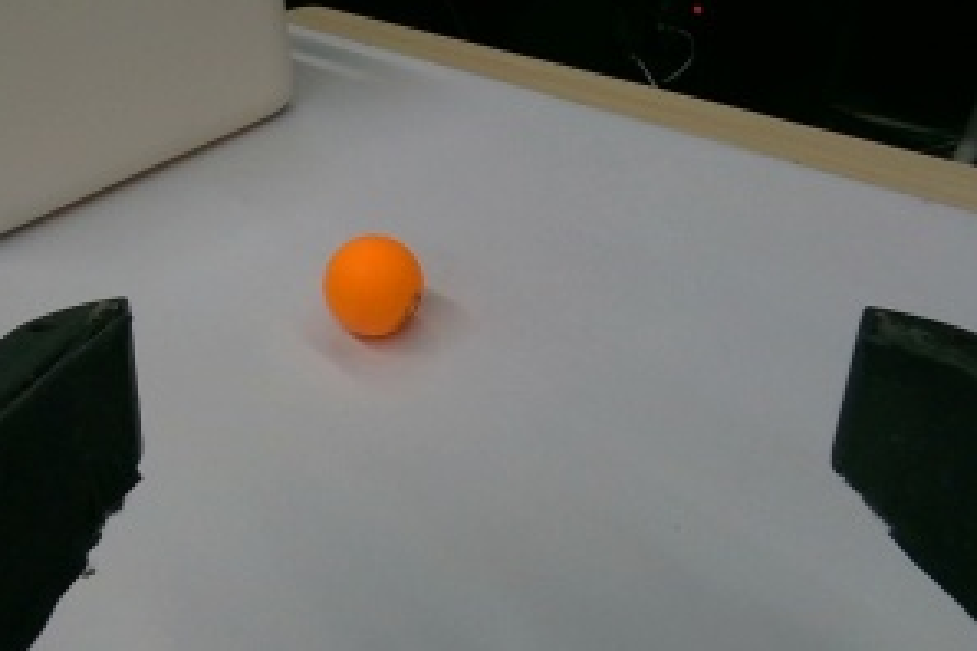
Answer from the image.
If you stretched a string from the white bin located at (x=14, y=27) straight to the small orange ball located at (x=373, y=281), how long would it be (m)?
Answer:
0.215 m
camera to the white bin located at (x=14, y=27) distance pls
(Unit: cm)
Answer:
33.0 cm
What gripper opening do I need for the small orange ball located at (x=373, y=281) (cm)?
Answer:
3.8 cm
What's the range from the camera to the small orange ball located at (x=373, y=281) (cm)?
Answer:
26.9 cm
